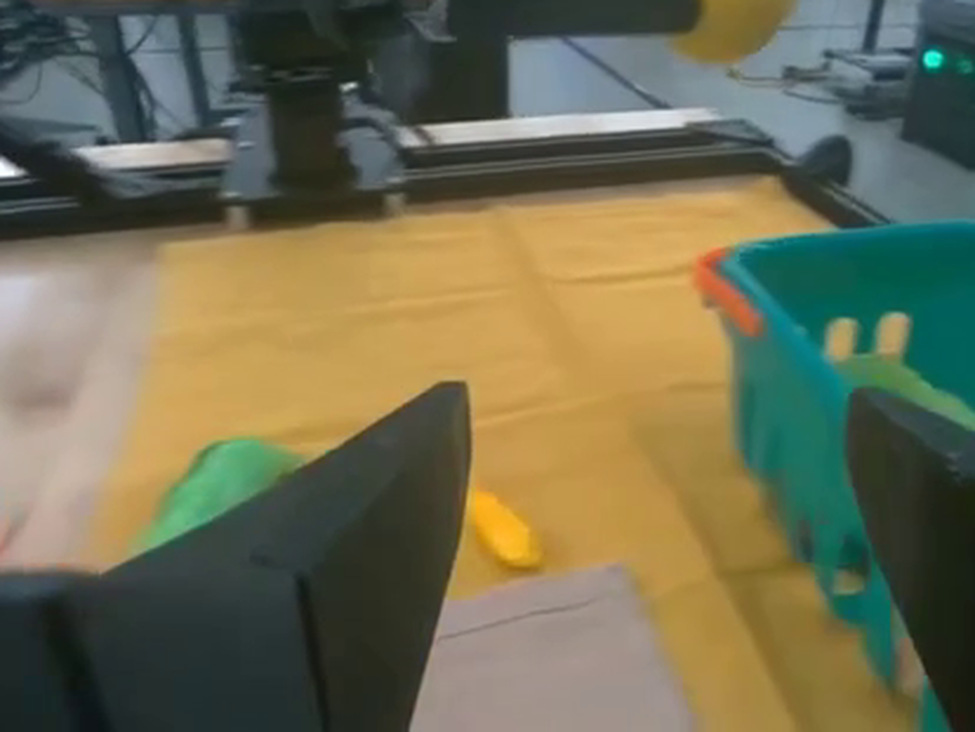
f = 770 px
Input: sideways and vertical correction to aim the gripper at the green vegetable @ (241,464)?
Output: Translate 143mm to the left and 105mm down.
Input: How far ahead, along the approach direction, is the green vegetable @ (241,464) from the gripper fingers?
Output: 156mm ahead.
